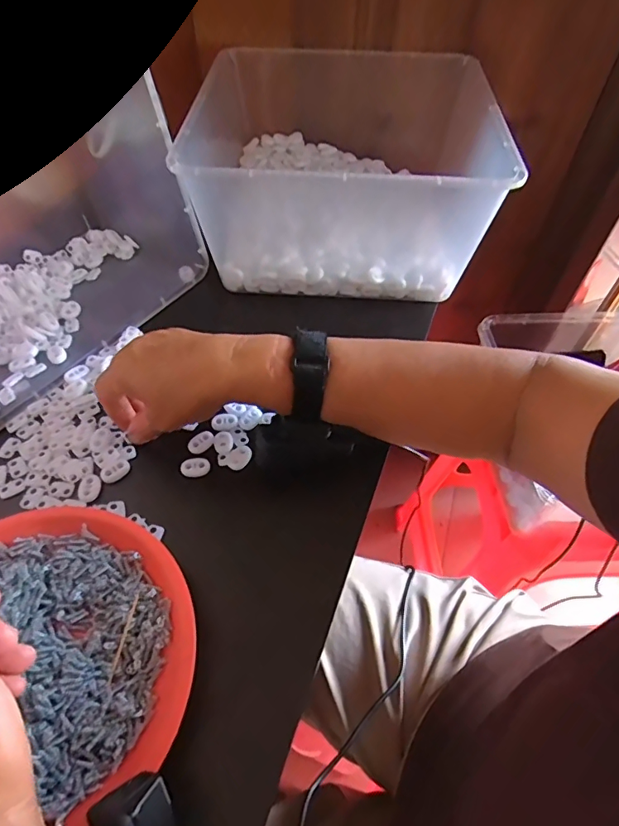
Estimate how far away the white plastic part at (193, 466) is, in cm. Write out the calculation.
Opposite edges: (180, 467), (210, 467)
Actual span ≈ 2.4 cm
Span in pixels = 210 - 180 = 30 px
Focal length ≈ 480 px
Depth = focal length × actual span / span in pixels = 480 × 2.4 / 30 = 38.4 cm
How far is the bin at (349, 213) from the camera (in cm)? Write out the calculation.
Opposite edges: (170, 171), (527, 171)
Actual span ≈ 39.5 cm
Span in pixels = 527 - 170 = 357 px
Depth = focal length × actual span / span in pixels = 480 × 39.5 / 357 = 53.1 cm
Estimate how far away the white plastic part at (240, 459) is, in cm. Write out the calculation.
Opposite edges: (225, 458), (251, 458)
Actual span ≈ 2.1 cm
Span in pixels = 251 - 225 = 26 px
Depth = focal length × actual span / span in pixels = 480 × 2.1 / 26 = 38.8 cm
